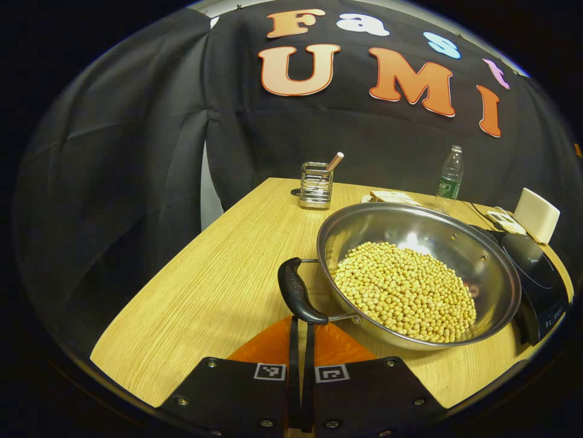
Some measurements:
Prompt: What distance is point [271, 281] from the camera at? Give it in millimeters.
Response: 236 mm.

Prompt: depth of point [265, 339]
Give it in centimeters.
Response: 10.0 cm.

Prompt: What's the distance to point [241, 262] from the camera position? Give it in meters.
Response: 0.267 m.

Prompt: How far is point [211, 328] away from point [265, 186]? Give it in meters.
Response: 0.477 m.

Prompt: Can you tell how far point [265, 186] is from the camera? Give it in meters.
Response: 0.573 m.

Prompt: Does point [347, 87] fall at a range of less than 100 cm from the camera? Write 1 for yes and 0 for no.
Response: 1

